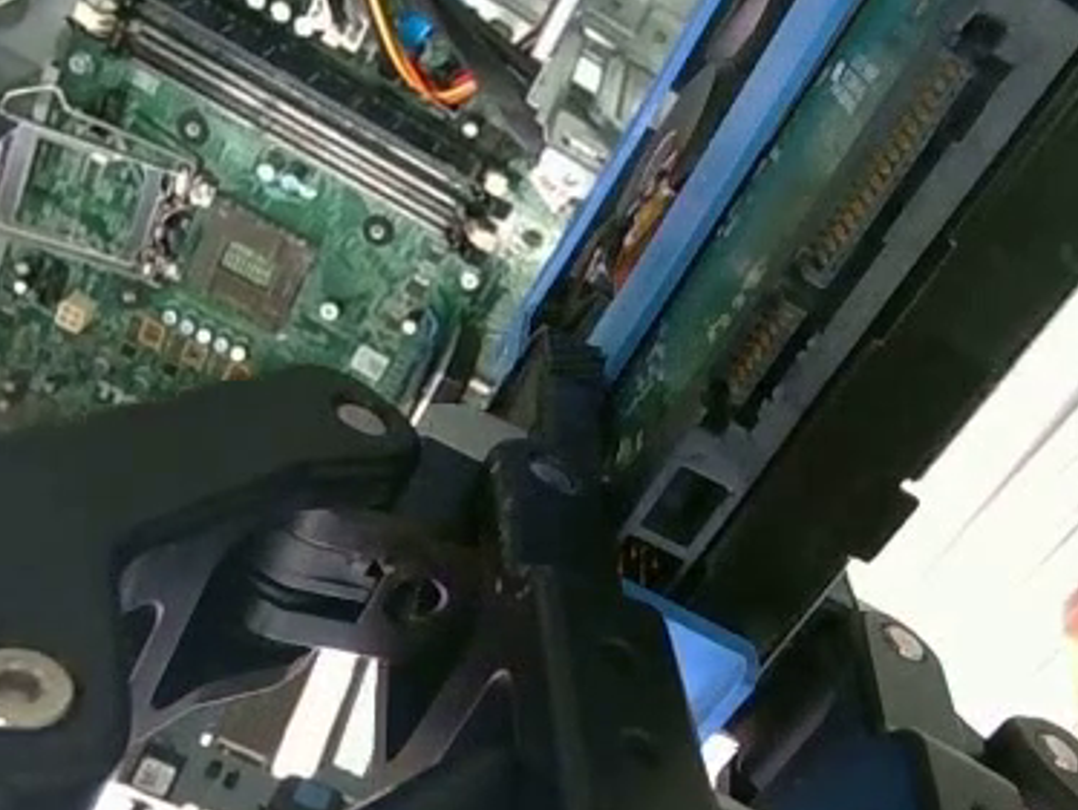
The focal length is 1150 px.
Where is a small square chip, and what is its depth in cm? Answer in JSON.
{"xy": [252, 266], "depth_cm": 43.9}
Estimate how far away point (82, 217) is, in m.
0.433
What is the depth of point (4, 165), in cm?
40.0
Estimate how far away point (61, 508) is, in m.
0.084
